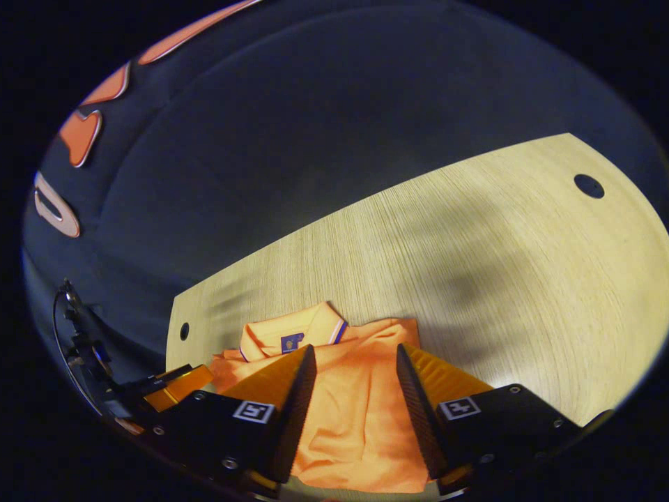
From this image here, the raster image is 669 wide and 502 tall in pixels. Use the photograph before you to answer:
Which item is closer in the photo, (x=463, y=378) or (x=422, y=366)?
(x=463, y=378)

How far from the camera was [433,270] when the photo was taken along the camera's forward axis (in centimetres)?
22.7

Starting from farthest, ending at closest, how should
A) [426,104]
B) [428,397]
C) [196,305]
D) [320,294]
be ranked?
[196,305] → [320,294] → [426,104] → [428,397]

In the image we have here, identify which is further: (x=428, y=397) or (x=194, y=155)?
(x=194, y=155)

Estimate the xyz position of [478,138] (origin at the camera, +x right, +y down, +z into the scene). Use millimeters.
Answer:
(202, -187, 235)

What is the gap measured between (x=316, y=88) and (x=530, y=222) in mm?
287

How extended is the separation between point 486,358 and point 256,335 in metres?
0.295

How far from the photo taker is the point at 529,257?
0.556 feet

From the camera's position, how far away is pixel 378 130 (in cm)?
22.2

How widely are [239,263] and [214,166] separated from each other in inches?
10.06

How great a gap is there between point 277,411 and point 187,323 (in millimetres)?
494

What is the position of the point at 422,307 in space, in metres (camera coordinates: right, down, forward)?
(0.089, 0.066, 0.209)

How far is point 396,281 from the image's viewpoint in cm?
24.3

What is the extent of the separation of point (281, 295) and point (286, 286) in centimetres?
1.7

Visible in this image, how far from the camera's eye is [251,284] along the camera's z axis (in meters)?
0.374

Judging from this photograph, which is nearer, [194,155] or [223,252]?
[194,155]

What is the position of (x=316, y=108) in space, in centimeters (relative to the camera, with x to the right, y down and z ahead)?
(-2.2, -16.6, 18.7)

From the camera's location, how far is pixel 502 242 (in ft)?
0.648

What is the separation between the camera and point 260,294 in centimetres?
34.8

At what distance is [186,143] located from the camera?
0.613 ft

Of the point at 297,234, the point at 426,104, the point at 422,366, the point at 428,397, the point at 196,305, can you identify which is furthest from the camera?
the point at 196,305

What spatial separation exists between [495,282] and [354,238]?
0.195 metres

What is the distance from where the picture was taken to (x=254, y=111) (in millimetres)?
176
